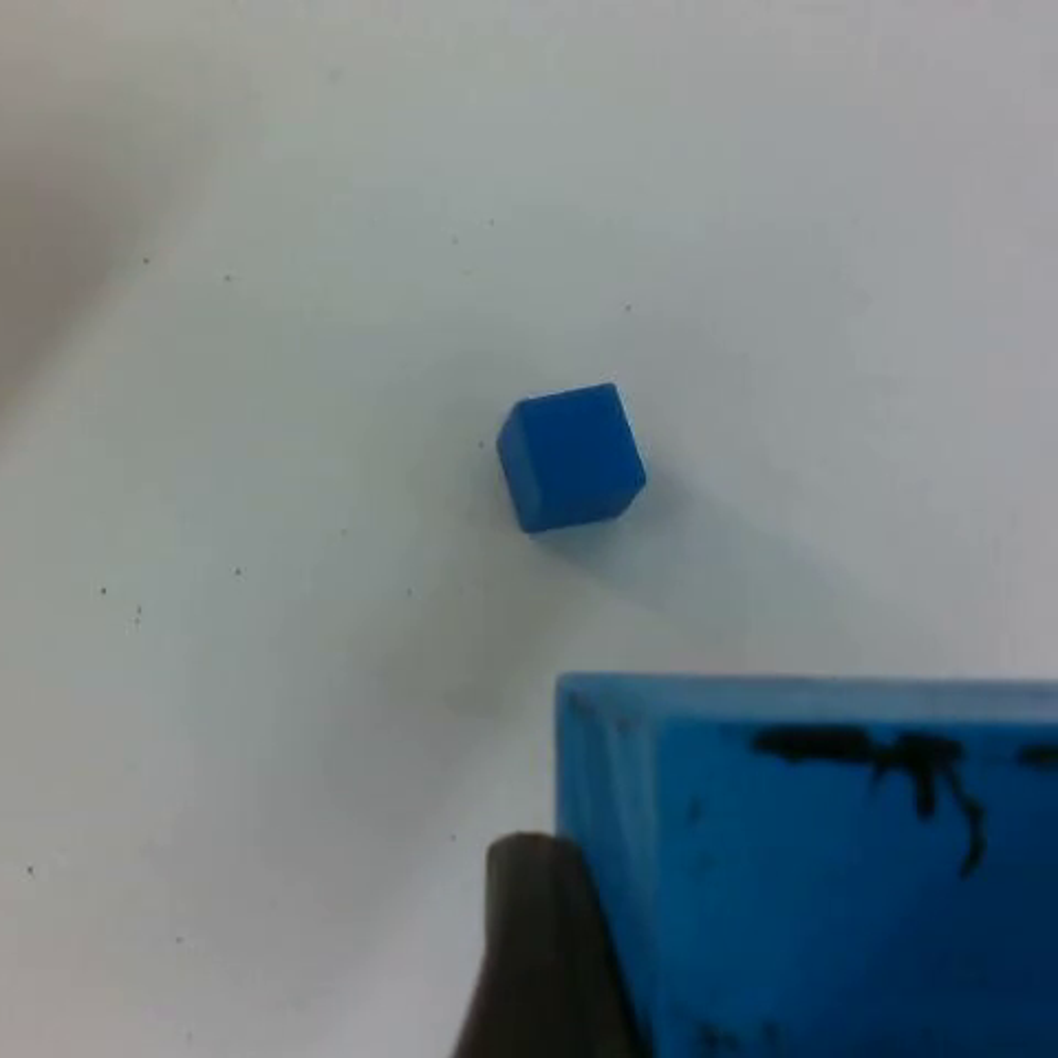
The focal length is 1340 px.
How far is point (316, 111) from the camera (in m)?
0.421
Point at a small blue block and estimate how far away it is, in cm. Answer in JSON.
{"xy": [569, 461], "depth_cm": 35.4}
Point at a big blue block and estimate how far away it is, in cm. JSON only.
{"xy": [825, 854], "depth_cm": 7.9}
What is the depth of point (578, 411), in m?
0.359
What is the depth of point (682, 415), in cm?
39.4
